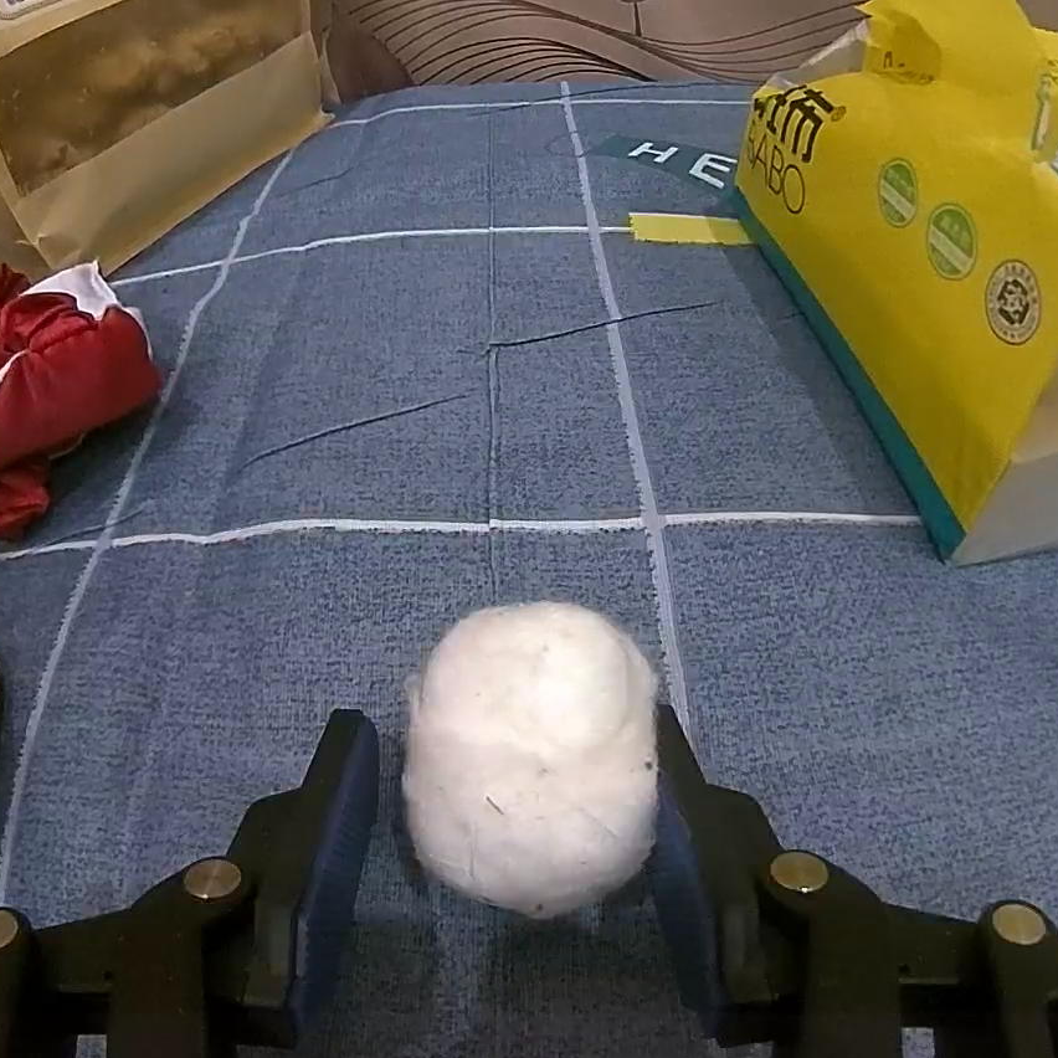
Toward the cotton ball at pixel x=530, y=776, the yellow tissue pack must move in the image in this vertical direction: down.
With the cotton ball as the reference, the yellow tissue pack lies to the right in the picture.
